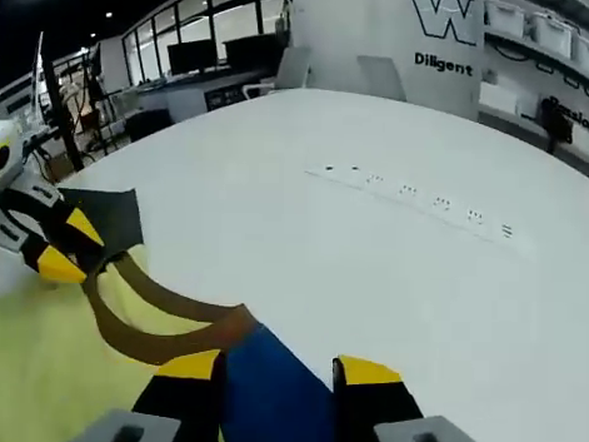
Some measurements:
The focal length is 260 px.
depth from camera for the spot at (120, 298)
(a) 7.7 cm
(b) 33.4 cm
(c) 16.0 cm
c
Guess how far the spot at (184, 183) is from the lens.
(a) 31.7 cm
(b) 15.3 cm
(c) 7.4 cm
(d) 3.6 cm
a
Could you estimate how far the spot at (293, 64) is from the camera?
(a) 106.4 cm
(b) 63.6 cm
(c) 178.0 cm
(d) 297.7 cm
c
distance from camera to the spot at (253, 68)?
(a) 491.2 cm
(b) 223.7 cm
b
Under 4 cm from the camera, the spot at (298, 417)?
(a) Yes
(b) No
b
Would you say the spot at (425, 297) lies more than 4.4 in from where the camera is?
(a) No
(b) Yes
b
